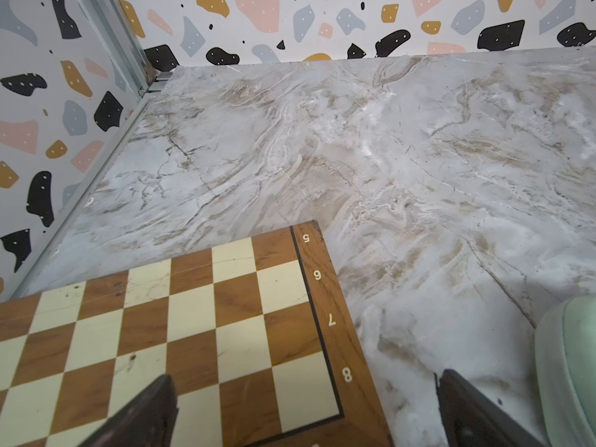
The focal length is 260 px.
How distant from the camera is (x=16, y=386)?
5.21 inches

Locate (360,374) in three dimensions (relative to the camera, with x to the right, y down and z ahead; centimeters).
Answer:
(3.0, 6.7, 11.9)

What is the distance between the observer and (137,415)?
2.84 inches

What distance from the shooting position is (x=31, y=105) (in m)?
0.299

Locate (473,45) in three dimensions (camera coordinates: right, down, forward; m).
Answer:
(0.254, -0.240, 0.379)

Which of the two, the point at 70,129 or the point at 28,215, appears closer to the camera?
the point at 28,215

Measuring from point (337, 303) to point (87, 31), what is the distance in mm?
455

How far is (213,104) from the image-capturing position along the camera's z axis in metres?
0.340

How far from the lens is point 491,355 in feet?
0.466

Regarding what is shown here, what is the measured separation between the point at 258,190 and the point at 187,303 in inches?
4.63

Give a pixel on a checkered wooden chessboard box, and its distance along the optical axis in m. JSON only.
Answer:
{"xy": [141, 337], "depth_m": 0.140}

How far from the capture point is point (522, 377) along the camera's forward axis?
13.4 cm

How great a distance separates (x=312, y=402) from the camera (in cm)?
11.4

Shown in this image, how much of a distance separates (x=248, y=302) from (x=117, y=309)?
0.075 meters

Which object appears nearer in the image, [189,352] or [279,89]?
[189,352]

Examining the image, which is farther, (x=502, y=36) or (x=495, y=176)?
(x=502, y=36)

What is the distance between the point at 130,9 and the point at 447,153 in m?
0.455

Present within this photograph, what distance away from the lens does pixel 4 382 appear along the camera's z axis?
0.441 feet
